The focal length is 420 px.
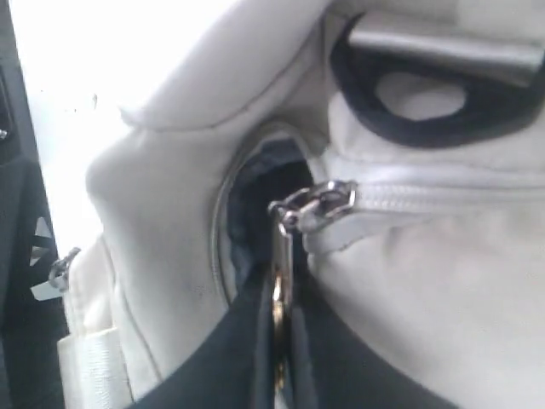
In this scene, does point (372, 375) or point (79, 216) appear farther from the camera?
point (79, 216)

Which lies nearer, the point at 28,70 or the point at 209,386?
the point at 209,386

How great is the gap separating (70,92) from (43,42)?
0.066 meters

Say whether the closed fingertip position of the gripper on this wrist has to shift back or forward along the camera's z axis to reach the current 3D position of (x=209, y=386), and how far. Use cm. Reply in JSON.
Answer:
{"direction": "back", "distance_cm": 5.5}

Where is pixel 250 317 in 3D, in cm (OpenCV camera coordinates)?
(-0.4, 2.7, 8.8)

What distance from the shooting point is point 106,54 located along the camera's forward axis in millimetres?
354

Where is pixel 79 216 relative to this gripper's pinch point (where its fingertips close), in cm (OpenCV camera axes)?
(-15.3, -1.0, 21.5)

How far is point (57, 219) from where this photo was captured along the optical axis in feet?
1.128

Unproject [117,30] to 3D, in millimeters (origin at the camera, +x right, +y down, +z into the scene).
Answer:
(-128, -130, 352)

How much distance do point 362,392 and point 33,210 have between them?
395 mm

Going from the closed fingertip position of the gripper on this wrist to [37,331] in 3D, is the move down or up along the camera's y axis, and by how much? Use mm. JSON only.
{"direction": "down", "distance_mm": 113}

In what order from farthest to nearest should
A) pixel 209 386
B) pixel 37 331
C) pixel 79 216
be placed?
pixel 37 331, pixel 79 216, pixel 209 386

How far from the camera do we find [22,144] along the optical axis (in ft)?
1.178

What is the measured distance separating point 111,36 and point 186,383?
350 mm

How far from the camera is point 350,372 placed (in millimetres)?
67

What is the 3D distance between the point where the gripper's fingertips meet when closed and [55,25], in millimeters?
378

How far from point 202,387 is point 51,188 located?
33.6 cm

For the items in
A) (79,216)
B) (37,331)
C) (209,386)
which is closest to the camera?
(209,386)

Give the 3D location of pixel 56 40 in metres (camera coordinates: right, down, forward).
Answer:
(-0.193, -0.132, 0.381)

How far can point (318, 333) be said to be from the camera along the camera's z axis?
0.081 m

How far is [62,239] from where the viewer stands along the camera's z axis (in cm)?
33.7

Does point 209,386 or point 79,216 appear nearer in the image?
point 209,386

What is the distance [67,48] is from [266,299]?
36.1cm

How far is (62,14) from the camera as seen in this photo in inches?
15.16

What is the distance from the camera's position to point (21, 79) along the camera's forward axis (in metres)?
0.386

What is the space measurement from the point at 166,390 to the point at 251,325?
0.080ft

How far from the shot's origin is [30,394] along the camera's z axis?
40.1 cm
